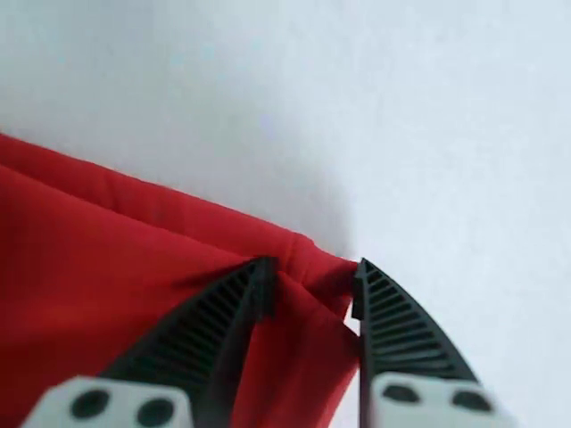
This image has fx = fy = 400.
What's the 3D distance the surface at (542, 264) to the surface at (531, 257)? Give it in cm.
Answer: 0.6 cm
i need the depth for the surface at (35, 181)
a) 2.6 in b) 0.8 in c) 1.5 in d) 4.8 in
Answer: d
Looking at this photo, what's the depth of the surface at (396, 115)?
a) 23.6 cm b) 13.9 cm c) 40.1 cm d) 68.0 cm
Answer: b
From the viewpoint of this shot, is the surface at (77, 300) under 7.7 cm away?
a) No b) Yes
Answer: a
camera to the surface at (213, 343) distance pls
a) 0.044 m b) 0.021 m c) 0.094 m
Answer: c
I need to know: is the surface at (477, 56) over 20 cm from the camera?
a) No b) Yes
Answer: a
